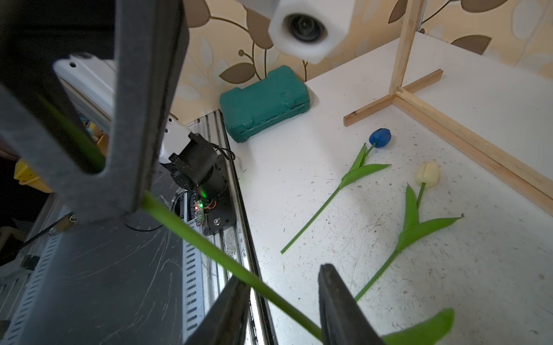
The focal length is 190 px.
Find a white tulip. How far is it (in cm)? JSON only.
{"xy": [427, 175], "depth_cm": 34.4}
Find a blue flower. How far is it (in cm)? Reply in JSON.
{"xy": [381, 137], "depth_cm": 39.8}
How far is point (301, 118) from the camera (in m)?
0.53
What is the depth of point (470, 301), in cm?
25.1
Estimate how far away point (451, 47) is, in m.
0.54
